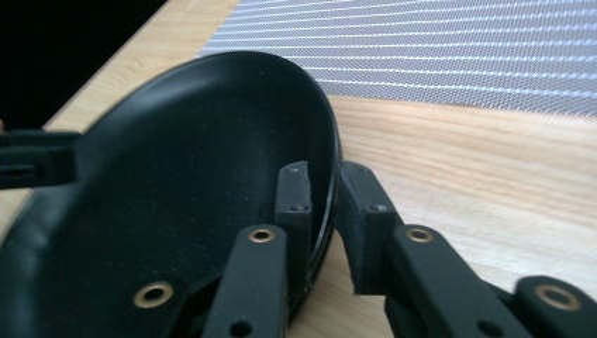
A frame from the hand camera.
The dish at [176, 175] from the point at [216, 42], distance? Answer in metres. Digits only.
0.186
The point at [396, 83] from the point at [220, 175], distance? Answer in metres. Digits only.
0.128
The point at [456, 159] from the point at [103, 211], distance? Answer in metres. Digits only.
0.224
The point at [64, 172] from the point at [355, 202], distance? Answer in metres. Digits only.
0.188
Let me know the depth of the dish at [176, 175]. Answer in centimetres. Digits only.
20.7
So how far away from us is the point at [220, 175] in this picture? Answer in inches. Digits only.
7.6
